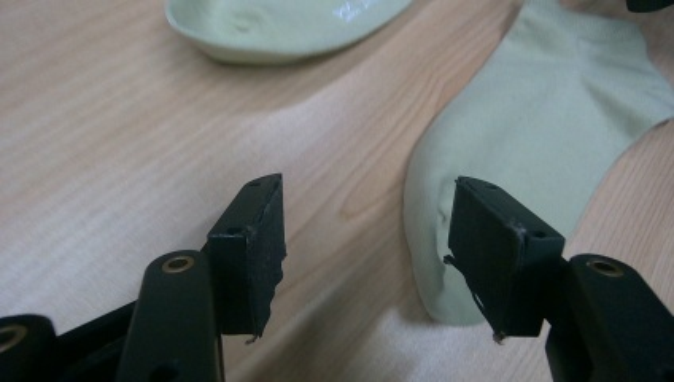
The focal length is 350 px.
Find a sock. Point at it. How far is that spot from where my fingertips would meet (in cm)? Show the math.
Where the fingertips would meet: pixel (366, 214), depth ~ 11.4 cm
Sock: pixel (568, 94), depth ~ 16.5 cm
Ahead = object depth - fingertip depth = 16.5 - 11.4 = 5.1 cm
Right of the fingertips ~ 10.2 cm
Down from the fingertips ~ -5.4 cm
Straight-line distance = sqrt(ahead**2 + right**2 + down**2) = sqrt(5.1**2 + 10.2**2 + (-5.4)**2) = 12.6 cm
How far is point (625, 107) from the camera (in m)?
0.162
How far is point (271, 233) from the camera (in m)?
0.087
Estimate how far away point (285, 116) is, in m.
0.139
